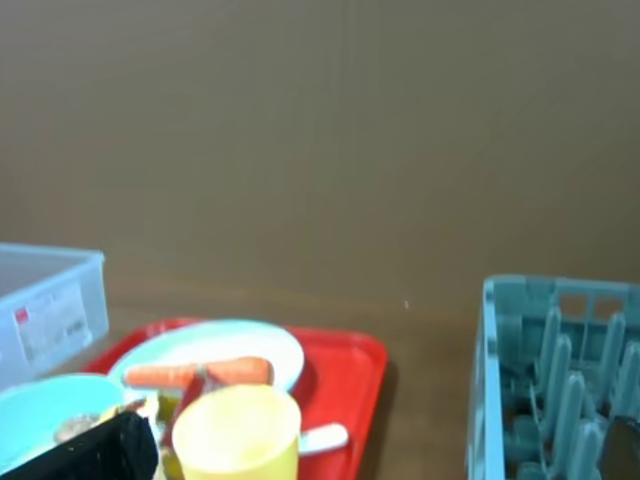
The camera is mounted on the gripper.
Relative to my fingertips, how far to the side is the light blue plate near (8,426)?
left: 297 millimetres
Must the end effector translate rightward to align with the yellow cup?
nope
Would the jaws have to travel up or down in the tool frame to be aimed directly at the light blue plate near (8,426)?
down
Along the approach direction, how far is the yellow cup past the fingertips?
approx. 173 millimetres
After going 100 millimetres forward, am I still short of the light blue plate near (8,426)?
yep
